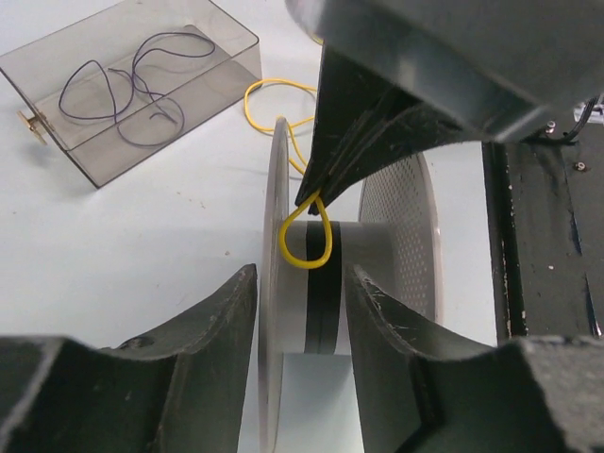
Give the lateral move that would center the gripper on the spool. The lateral shift required before the jaws line up with the spool is 1.9 inches to the right.
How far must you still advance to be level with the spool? Along the gripper's pointing direction, the spool lies ahead of the fingertips by 1.4 inches.
